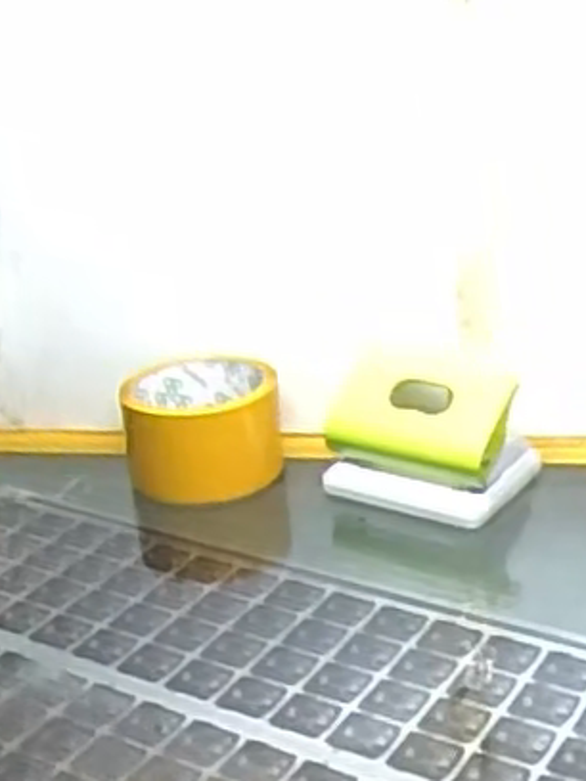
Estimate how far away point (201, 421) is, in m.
0.706
